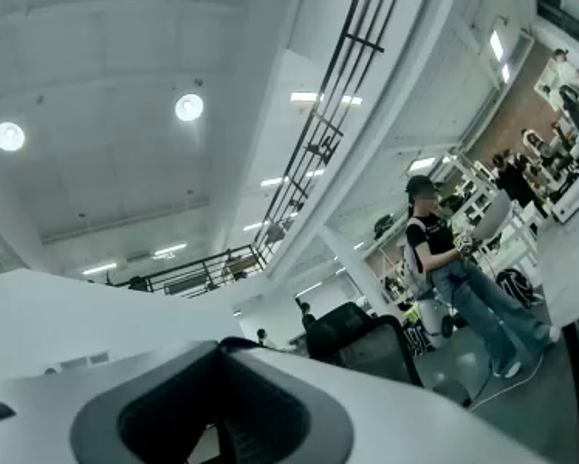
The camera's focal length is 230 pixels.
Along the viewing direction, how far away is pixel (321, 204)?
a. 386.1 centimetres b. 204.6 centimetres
a. 386.1 centimetres
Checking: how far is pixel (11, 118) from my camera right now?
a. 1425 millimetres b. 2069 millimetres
b. 2069 millimetres
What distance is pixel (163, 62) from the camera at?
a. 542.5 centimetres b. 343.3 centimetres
b. 343.3 centimetres
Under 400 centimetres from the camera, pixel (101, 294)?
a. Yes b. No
a. Yes
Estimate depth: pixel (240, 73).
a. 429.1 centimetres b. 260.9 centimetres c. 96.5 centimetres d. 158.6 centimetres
a. 429.1 centimetres
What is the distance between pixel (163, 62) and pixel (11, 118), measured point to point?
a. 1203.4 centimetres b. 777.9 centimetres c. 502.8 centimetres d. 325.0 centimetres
d. 325.0 centimetres
